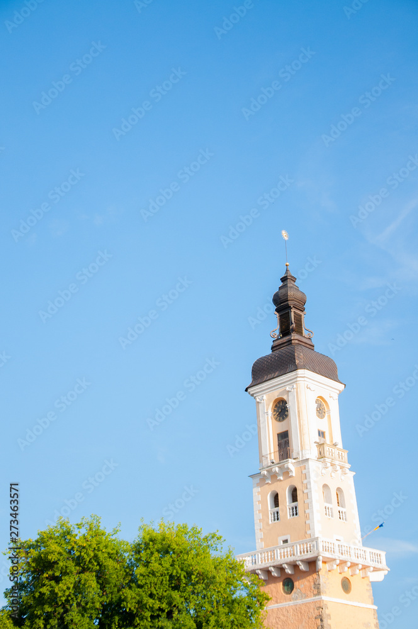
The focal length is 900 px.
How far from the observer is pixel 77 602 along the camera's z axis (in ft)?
133

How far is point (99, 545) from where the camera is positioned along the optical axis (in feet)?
135

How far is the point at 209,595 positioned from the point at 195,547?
250cm

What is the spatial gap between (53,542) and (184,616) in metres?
6.99

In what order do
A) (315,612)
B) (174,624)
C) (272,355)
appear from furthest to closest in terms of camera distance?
1. (272,355)
2. (315,612)
3. (174,624)

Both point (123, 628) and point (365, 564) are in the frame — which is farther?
point (365, 564)

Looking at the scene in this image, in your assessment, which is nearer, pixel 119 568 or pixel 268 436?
pixel 119 568

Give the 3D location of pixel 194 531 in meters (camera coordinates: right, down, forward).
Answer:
(-0.71, 10.46, 43.28)

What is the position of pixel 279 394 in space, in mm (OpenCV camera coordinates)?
(4346, 4970, 55750)

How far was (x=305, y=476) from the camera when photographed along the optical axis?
52.2m

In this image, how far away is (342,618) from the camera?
159ft

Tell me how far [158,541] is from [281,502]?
12897 millimetres

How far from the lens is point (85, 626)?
39406 millimetres

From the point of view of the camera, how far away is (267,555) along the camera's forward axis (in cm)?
5091

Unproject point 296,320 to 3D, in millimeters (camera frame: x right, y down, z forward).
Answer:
(5704, 391, 58906)

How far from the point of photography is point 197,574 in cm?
4122

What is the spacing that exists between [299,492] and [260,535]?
370 cm

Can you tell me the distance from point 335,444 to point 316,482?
333 centimetres

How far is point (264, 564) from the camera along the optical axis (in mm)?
50500

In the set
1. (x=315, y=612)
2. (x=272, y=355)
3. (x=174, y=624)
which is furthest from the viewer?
(x=272, y=355)

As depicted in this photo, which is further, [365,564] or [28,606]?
[365,564]

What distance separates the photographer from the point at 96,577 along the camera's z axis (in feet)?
135

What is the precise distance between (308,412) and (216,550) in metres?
13.3
